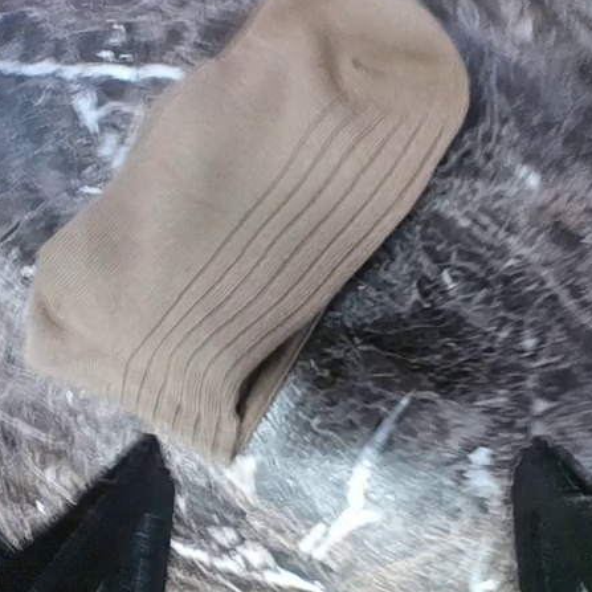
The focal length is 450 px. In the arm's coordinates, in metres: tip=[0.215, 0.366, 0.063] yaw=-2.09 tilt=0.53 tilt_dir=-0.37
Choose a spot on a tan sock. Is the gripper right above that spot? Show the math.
Tan sock: pixel (274, 166)
Where the gripper would land: (362, 389)
Offset right in the picture ~ -0.024 m
Offset up in the picture ~ 0.067 m
Picture right, in the arm's axes = (cos(yaw), sin(yaw)) = (cos(-2.09), sin(-2.09)) = (-0.496, -0.868)
Picture up, in the arm's axes = (-sin(yaw), cos(yaw)) = (0.868, -0.496)
Move = offset right * picture right + offset up * picture up = -0.024 * (-0.496, -0.868) + 0.067 * (0.868, -0.496) = (0.070, -0.012) m
Goal = tip + move = (0.215, 0.366) + (0.070, -0.012) = (0.285, 0.354) m
Distance to move = sqrt(0.070**2 + (-0.012)**2) = 0.071 m
Lined up (within 0.02 m)? 0.071 >= 0.02, so no
